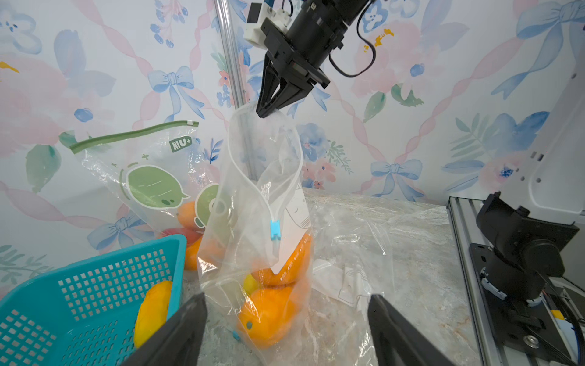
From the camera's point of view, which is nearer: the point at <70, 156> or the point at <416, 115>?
point at <70, 156>
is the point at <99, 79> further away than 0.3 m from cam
Yes
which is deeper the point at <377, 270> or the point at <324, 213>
point at <324, 213>
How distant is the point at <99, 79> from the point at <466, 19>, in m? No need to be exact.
0.83
